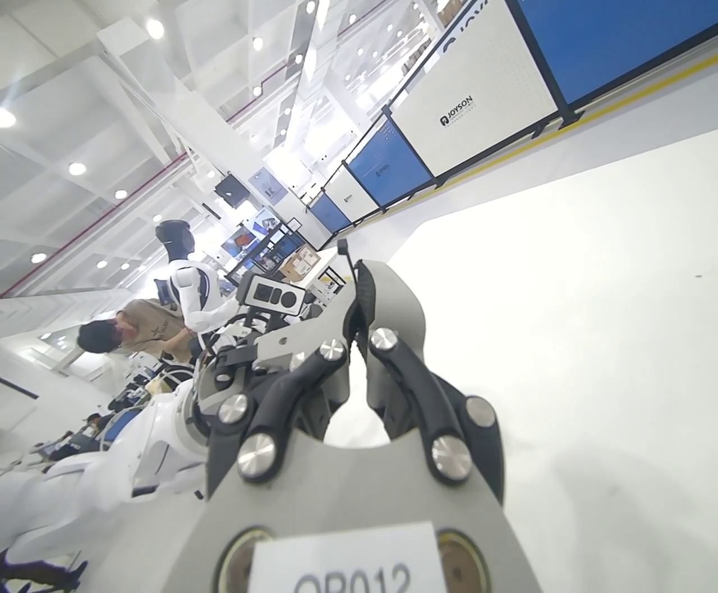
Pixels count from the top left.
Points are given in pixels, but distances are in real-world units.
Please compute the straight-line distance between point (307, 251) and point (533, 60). 2.08 m
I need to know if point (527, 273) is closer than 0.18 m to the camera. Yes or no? no
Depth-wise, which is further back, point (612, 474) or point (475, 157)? point (475, 157)
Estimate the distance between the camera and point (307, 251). 1.76 m
